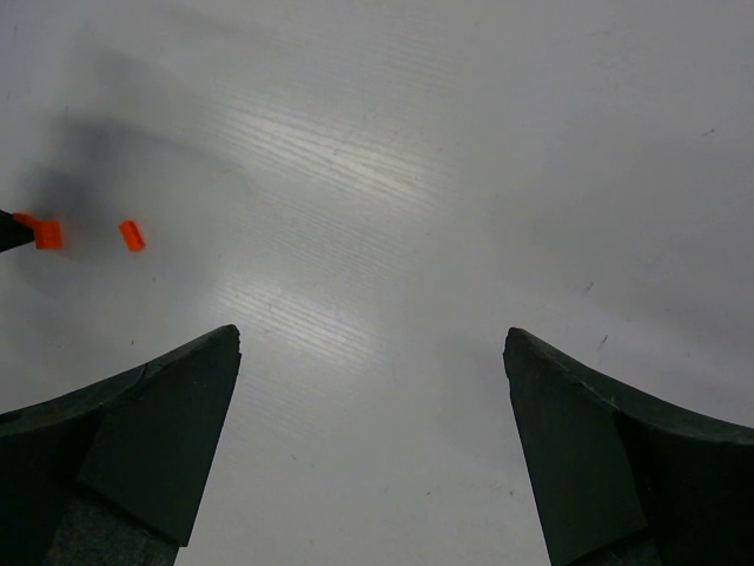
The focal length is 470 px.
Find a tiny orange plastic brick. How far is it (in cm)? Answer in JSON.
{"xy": [132, 235], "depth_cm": 37.3}
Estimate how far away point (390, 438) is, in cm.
34.0
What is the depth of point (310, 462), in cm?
35.7
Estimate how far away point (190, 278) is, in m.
0.370
